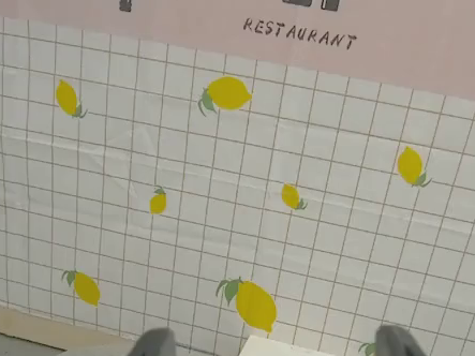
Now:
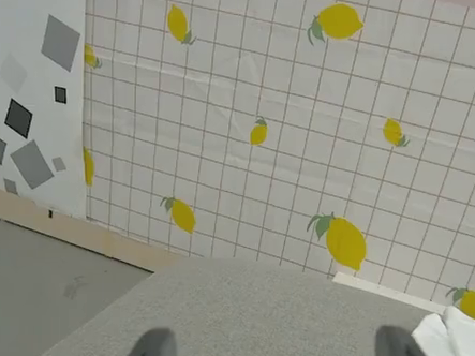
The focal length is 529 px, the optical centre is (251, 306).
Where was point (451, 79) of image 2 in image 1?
[340, 145]
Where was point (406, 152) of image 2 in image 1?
[306, 215]
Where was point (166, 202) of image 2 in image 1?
[68, 275]
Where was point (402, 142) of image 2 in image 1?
[301, 205]
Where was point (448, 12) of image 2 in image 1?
[331, 82]
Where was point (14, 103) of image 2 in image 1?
out of view
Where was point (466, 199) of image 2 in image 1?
[367, 257]
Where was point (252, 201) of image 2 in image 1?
[157, 269]
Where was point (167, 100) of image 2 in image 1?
[62, 173]
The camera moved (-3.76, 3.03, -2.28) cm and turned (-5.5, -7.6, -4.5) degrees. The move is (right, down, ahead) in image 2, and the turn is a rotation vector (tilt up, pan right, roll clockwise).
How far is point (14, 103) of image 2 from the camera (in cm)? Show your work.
Match in image 1: out of view, so can't triangulate
Depth ~ 112.8 cm
